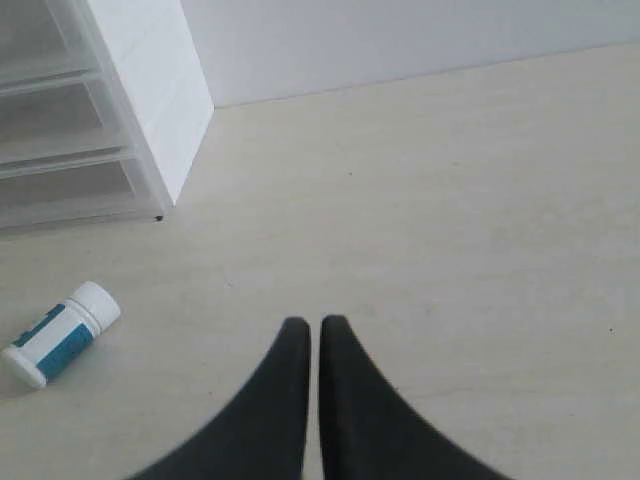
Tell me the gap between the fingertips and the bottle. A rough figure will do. 0.28 meters
